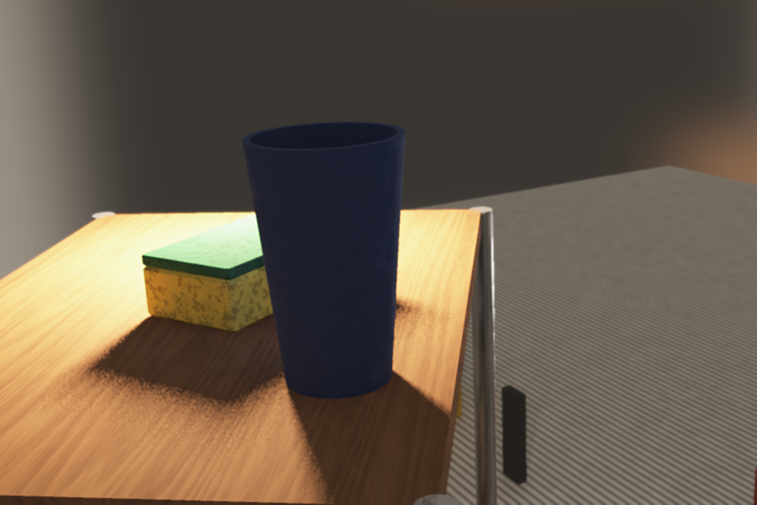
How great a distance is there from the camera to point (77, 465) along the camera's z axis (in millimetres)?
374

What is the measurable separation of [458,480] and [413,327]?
2.48 metres

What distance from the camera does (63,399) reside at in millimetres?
432

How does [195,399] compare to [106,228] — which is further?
[106,228]

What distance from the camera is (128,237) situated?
0.69 m

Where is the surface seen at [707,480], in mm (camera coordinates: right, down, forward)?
(920, 636, 2825)

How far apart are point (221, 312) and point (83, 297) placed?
0.11 metres

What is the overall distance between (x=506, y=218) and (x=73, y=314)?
5.24m

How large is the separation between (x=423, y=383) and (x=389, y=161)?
99 millimetres

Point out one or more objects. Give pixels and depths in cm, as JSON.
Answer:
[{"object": "cup", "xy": [330, 248], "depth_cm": 39.5}]

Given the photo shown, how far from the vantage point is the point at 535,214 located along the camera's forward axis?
5752mm

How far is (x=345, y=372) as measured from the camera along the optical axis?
41.6cm

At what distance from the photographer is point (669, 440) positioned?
10.037ft

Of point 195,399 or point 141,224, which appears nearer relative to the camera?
point 195,399

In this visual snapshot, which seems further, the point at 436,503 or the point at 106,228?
the point at 106,228

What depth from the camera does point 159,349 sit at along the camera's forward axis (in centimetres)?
48.3

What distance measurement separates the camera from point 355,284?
1.322 ft

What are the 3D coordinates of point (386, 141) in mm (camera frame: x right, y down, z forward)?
(3, -43, 392)
